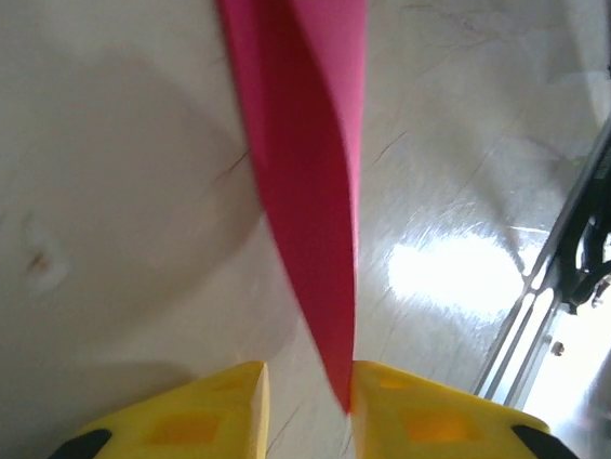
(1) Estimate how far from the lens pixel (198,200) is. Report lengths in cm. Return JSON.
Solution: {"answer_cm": 8.0}
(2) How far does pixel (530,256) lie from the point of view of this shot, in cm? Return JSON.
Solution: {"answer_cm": 23.3}
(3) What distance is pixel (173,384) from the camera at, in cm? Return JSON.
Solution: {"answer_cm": 8.2}
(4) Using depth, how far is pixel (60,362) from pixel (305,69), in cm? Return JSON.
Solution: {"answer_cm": 7.1}
